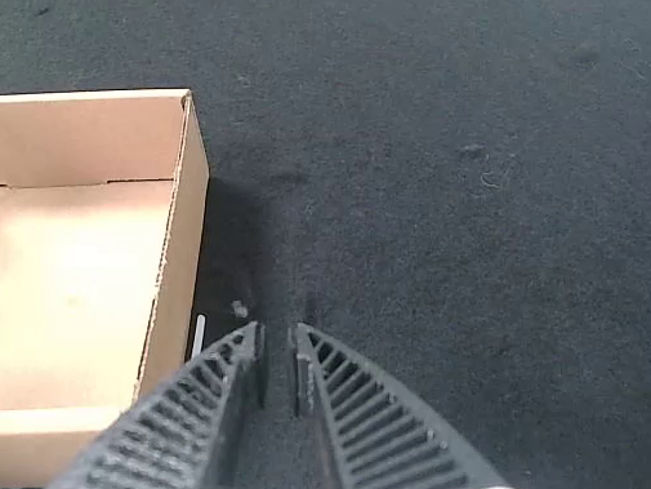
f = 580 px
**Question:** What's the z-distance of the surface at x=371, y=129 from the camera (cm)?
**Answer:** About 34.1 centimetres.

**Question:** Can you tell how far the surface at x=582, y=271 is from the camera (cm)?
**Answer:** 27.7 centimetres, roughly.

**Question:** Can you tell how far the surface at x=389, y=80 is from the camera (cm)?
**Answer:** Around 36.6 centimetres.

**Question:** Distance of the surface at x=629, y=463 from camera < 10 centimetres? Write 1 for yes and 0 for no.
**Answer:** 0

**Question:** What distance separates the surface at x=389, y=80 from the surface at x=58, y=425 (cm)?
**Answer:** It comes to 27.1 centimetres.

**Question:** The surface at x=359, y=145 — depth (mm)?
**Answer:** Its depth is about 334 millimetres.

